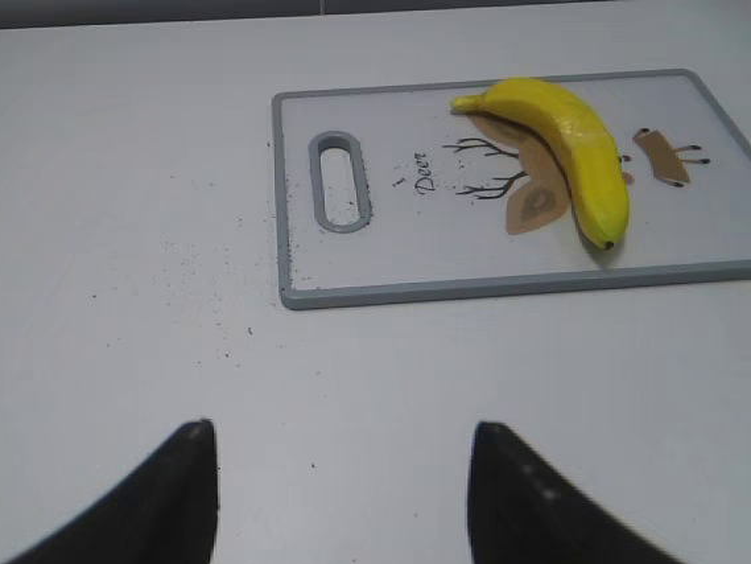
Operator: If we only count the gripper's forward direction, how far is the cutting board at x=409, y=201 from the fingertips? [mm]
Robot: 369mm
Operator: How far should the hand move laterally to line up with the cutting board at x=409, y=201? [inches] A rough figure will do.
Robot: 2in right
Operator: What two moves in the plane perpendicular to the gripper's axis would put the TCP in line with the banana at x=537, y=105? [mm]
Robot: 149mm right; 38mm up
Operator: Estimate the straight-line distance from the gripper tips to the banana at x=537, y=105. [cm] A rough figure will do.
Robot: 43cm
